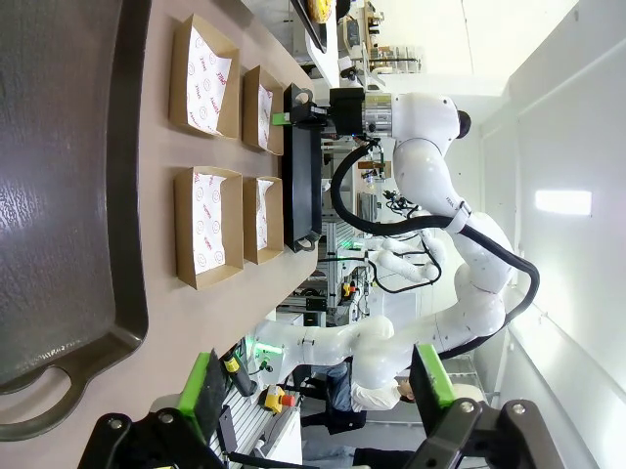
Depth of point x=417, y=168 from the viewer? 56.6 cm
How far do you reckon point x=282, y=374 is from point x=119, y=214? 83.6 cm
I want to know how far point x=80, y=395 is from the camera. 21.2 cm
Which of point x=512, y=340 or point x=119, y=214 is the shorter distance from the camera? point x=119, y=214
